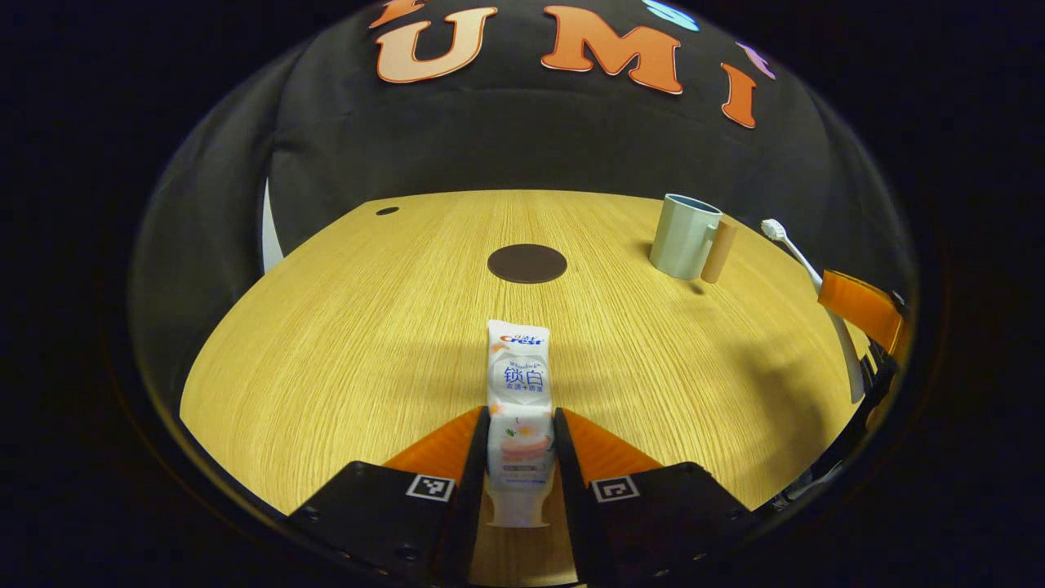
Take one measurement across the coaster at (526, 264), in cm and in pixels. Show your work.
Real size ≈ 5.8 cm
Edges: (486, 263), (566, 263)
Size in the image = 566 - 486 = 80 px
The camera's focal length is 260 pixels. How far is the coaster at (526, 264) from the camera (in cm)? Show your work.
Depth = focal length * real size / size in the image = 260 * 5.8 / 80 = 18.9 cm
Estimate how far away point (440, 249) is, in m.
0.200
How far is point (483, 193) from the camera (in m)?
0.312
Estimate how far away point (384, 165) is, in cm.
26.3
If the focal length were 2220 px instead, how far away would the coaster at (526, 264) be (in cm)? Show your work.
Depth = focal length * real size / size in the image = 2220 * 5.8 / 80 = 160.9 cm
